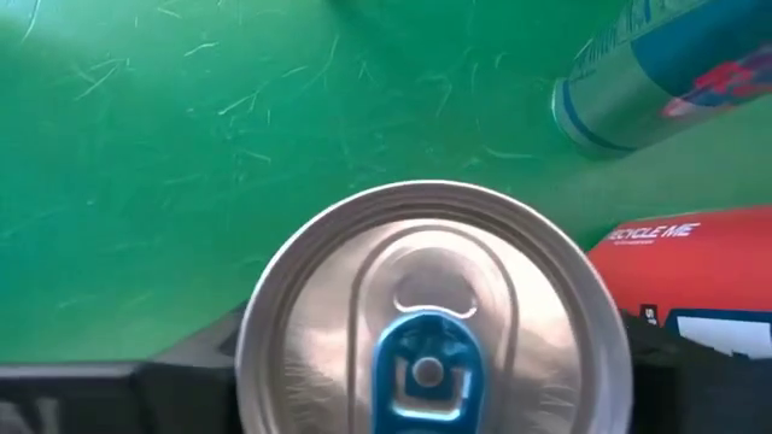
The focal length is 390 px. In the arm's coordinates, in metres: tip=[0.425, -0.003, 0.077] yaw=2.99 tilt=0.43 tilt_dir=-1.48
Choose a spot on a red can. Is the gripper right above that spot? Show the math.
Red can: pixel (682, 264)
Spot straight below the gripper: (422, 284)
Offset right in the image ≈ 0.079 m
Offset up in the image ≈ 0.005 m
Image right, in the arm's axes = (cos(yaw), sin(yaw)) = (cos(2.99), sin(2.99)) = (-0.989, 0.151)
Image up, in the arm's axes = (-sin(yaw), cos(yaw)) = (-0.151, -0.989)
Move = offset right × image right + offset up × image up = 0.079 × (-0.989, 0.151) + 0.005 × (-0.151, -0.989) = (-0.079, 0.007) m
New position = tip + move = (0.425, -0.003) + (-0.079, 0.007) = (0.346, 0.004) m
Distance to move = √((-0.079)² + 0.007²) = 0.079 m
Lined up (within 0.02 m)? 0.079 ≥ 0.02, so no
